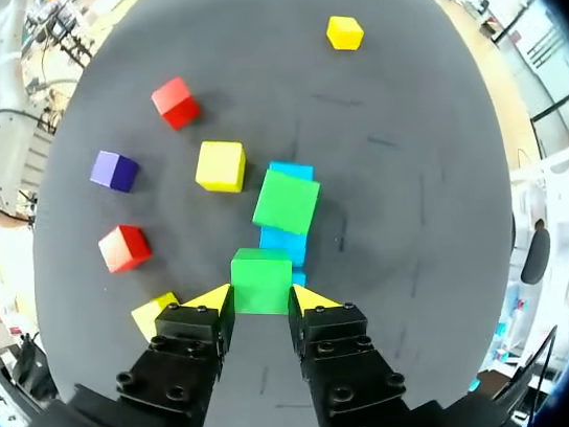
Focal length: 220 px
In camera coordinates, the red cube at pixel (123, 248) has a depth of 134 mm.
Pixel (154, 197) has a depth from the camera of 169 mm.
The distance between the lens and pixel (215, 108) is 180 mm.
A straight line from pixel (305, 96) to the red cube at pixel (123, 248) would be 204 mm long.
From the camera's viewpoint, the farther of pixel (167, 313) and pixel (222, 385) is pixel (222, 385).
